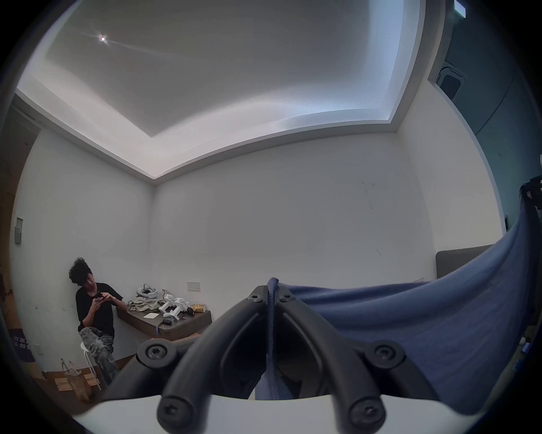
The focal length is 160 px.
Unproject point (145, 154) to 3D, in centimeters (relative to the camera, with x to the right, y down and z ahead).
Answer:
(-174.3, -87.5, 167.2)

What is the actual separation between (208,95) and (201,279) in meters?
1.84

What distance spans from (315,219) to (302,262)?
39.1 cm

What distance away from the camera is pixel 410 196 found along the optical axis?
3.840 feet

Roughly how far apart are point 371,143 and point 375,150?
89 millimetres

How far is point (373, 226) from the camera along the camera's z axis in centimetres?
122.2

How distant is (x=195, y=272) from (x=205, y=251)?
0.26m

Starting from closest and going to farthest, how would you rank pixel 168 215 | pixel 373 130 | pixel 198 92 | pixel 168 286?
pixel 198 92
pixel 373 130
pixel 168 286
pixel 168 215

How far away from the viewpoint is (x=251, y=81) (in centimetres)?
111.7

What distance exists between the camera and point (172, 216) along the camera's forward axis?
5.735 ft

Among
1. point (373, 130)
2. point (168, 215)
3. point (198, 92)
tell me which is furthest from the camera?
point (168, 215)

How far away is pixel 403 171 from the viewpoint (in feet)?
4.05

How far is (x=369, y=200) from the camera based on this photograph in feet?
4.19

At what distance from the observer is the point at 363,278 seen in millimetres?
1148

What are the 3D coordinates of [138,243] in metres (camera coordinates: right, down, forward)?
(-1.675, 0.325, 1.561)

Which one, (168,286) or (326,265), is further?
(168,286)

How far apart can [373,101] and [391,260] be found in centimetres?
173.5

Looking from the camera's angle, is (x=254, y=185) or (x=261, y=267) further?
(x=254, y=185)

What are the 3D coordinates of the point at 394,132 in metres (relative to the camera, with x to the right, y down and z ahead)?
(1.438, -0.986, 1.329)

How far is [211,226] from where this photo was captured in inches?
62.18

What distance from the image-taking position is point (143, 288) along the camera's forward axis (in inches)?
52.75

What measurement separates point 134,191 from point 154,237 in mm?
674

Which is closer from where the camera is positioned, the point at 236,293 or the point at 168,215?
the point at 236,293
